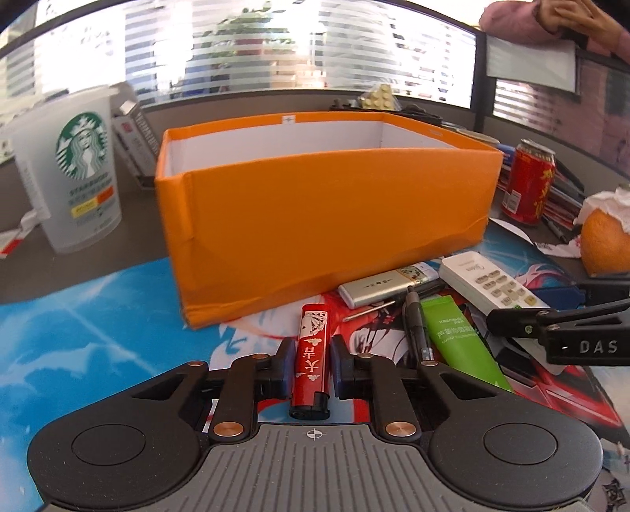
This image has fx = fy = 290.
### camera to the dark pen at column 415, row 322 distance pls
Its depth is about 179 mm.

### Could you estimate how far the green tube at column 460, row 338 is from the camera?
The depth is 168 mm.

### What distance is the silver flat case at column 377, row 287 from the camera at?
The depth is 211 mm.

### please estimate depth for the red lighter at column 312, row 354
Around 140 mm.

### Please tell me the depth of the remote at column 488, row 284 as seen from the camera.
I'd say 197 mm.

### Am I right that the surface at column 223, row 199 is closer to the camera than the orange box at column 315, row 212, or not? (Y/N)
Y.

### Can you tell me whether the surface at column 452, row 196 or the surface at column 355, row 193 is closer to the camera?
Going with the surface at column 355, row 193.

### Nearer to camera: the surface at column 517, row 103, or the surface at column 120, row 250?
The surface at column 120, row 250, it seems.

